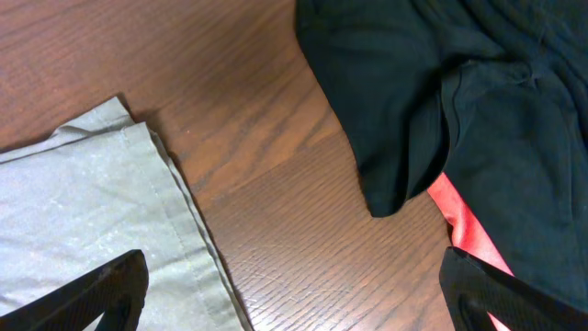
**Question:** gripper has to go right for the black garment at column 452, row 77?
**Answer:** yes

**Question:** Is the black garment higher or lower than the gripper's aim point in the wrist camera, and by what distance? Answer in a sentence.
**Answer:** That's 3.6 cm up, gripper frame.

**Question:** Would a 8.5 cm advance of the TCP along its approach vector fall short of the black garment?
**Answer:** yes

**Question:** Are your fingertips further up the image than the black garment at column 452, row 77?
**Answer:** No.

